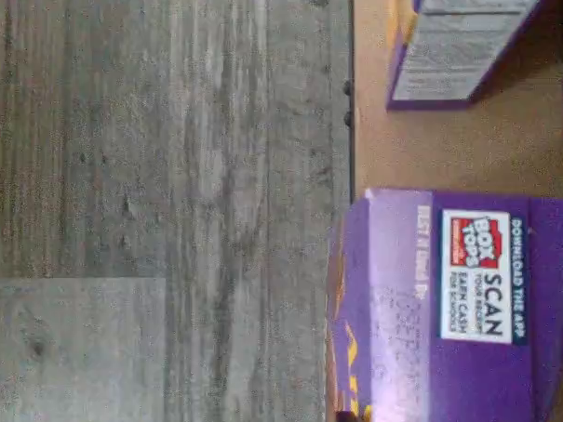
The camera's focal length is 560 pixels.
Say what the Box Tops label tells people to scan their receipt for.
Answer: earning cash for schools
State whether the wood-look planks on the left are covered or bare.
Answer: bare
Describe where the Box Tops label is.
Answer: The Box Tops label is on the purple box at the lower right.
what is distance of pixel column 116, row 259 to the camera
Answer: 420 millimeters
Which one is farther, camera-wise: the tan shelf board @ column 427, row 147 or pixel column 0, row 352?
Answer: Pixel column 0, row 352
